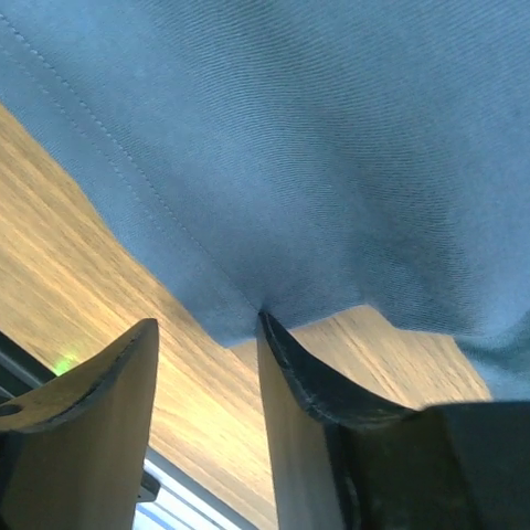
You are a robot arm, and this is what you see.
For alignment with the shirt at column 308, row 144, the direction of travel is right.
